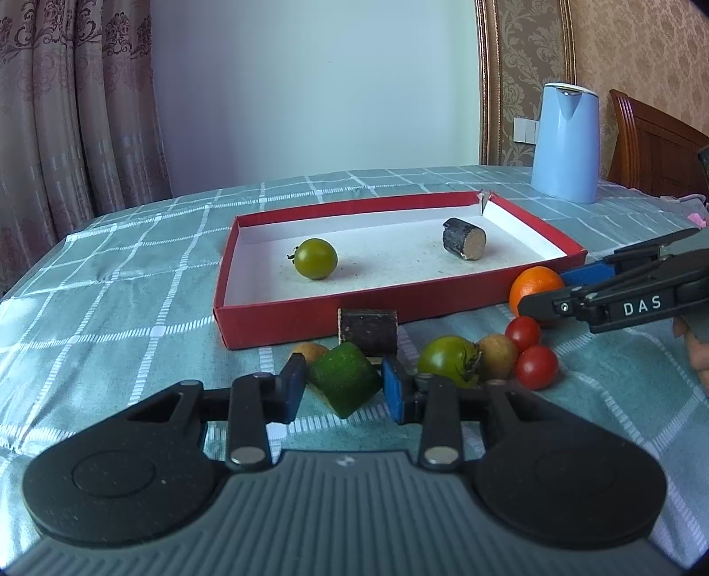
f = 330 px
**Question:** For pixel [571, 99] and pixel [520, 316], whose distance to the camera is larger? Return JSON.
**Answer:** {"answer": "pixel [571, 99]"}

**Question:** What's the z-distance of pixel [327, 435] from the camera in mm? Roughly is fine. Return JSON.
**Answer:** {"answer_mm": 153}

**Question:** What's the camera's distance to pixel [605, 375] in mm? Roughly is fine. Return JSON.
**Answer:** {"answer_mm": 161}

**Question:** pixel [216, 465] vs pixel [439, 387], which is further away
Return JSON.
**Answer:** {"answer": "pixel [439, 387]"}

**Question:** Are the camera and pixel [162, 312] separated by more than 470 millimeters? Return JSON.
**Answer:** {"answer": false}

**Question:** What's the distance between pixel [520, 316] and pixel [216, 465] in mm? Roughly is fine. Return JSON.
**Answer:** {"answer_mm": 213}

